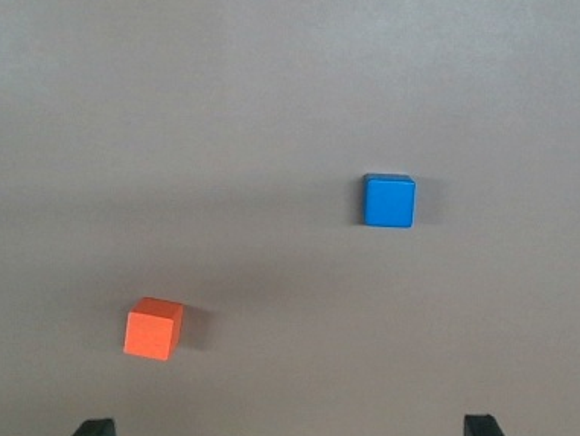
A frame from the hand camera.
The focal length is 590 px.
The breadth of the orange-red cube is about 57 mm.
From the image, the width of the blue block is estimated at 50 mm.
